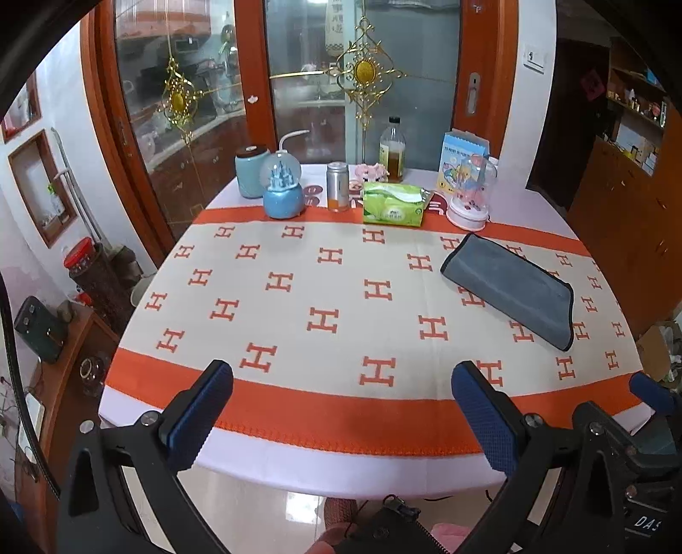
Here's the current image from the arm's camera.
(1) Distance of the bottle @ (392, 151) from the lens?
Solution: 0.645 meters
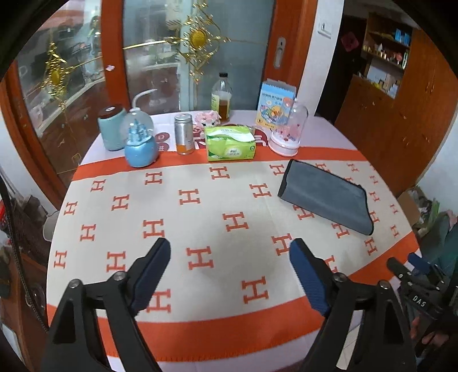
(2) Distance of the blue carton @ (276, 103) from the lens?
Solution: 0.565 meters
